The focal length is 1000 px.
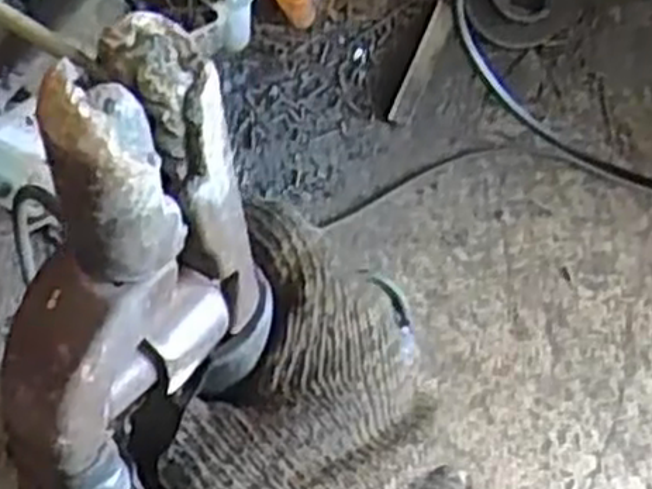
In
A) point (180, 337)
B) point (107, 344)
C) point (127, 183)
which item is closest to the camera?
point (127, 183)

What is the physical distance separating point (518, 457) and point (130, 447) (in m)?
1.025

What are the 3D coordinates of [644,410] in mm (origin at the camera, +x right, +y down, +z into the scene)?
(396, 207, 1245)

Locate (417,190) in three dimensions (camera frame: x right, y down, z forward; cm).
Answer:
(11.0, -6.4, 120.3)

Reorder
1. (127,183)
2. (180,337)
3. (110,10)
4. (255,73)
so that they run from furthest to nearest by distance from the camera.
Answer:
(255,73), (110,10), (180,337), (127,183)

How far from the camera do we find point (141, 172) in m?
0.203

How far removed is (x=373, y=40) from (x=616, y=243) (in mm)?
385

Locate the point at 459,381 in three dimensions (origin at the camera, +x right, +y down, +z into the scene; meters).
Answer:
(0.163, 0.166, 1.221)

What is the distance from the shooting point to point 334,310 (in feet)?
0.979

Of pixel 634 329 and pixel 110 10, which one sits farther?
pixel 634 329

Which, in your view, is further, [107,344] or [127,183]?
[107,344]

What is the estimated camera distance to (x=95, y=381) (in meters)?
0.230

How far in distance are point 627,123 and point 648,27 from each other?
11.5cm

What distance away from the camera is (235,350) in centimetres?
28.4

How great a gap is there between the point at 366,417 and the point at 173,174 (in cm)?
11.6

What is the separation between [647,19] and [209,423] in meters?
1.042

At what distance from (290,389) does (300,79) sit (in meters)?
0.918

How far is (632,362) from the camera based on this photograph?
1.239 metres

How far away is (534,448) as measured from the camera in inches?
48.39

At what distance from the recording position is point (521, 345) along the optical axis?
1.224 m

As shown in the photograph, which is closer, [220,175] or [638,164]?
[220,175]

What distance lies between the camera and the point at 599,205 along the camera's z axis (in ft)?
4.002

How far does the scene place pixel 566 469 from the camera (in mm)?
1234
